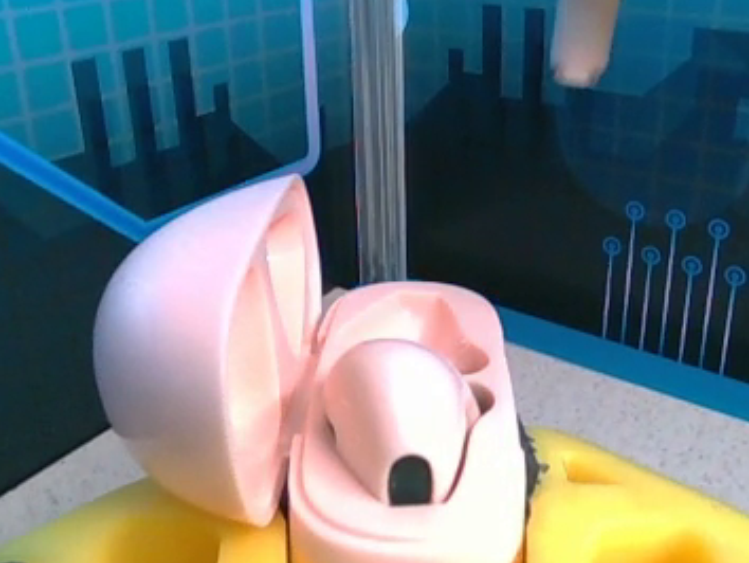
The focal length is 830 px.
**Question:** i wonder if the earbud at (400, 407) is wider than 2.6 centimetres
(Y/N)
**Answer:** N

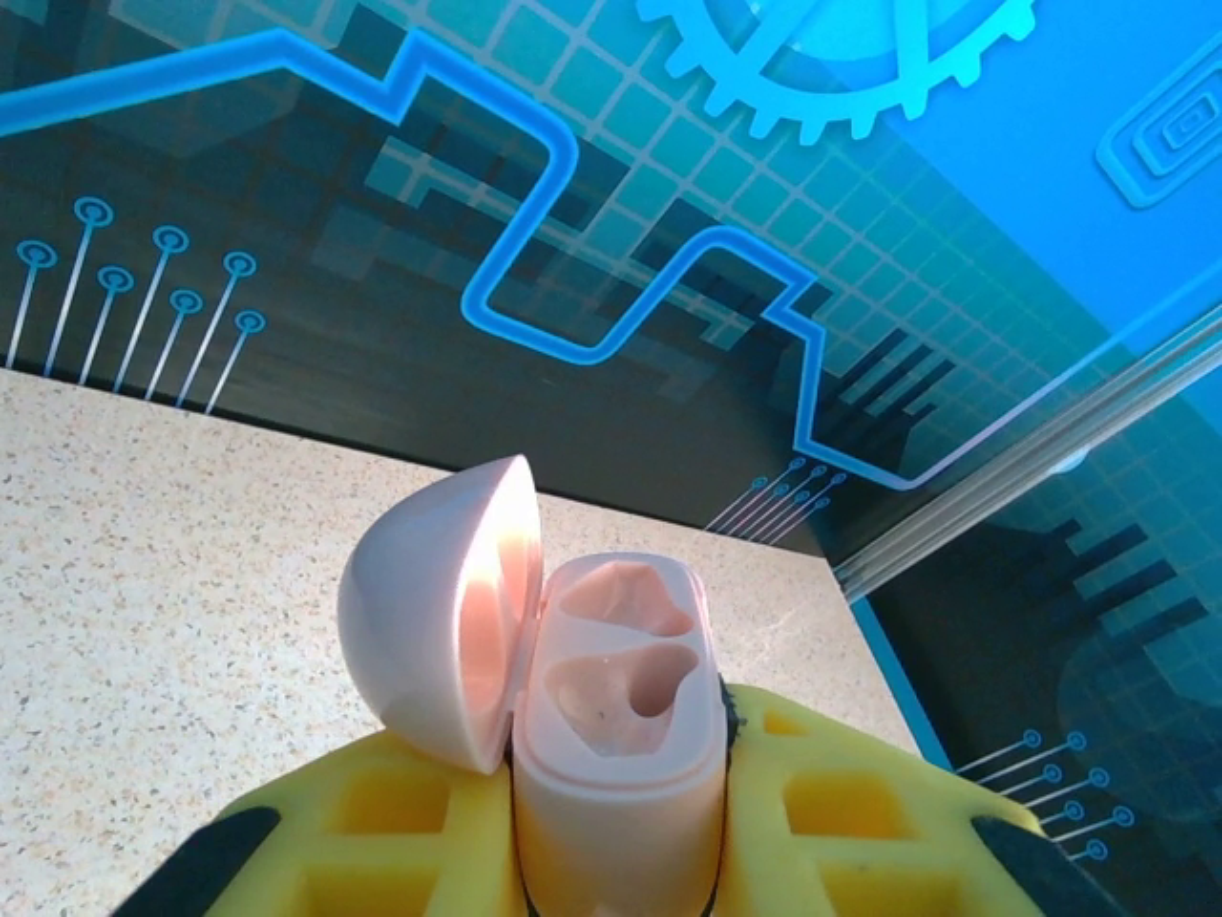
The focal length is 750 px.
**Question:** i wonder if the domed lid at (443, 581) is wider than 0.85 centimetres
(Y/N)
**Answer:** Y

